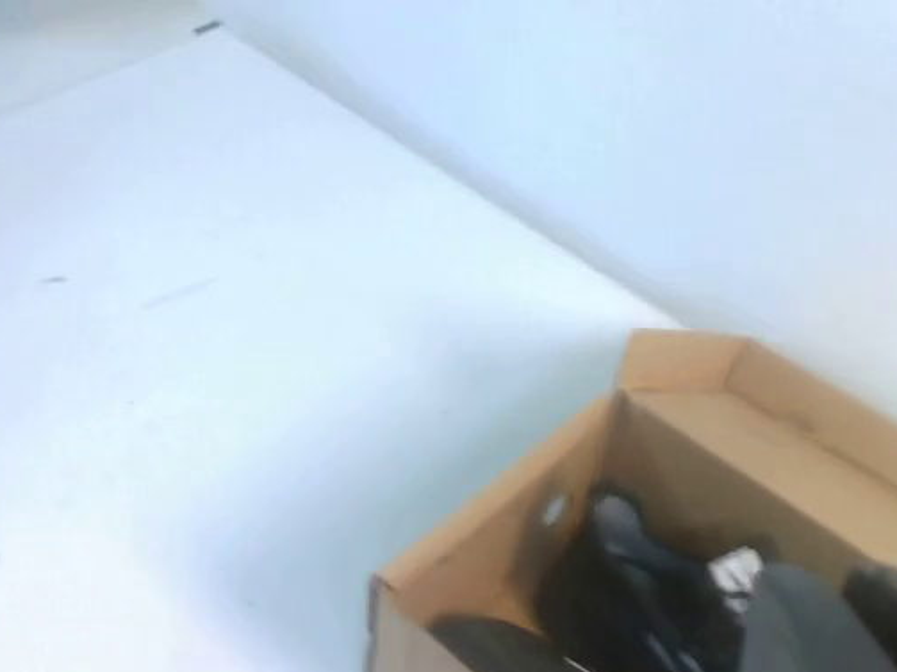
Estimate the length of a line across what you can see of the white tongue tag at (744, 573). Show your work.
True span ≈ 2.8 cm
Edges: (721, 589), (762, 563)
Span in pixels = √((762 - 721)² + (589 - 563)²) = 49 px
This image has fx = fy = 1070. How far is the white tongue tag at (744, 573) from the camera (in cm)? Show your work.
Distance = focal length · true span / span in pixels = 1070 · 2.8 / 49 = 61.1 cm
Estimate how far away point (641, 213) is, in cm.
87.6
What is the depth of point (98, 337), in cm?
84.7
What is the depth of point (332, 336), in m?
0.867
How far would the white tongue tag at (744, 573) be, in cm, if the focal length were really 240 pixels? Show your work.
Distance = focal length · true span / span in pixels = 240 · 2.8 / 49 = 13.7 cm
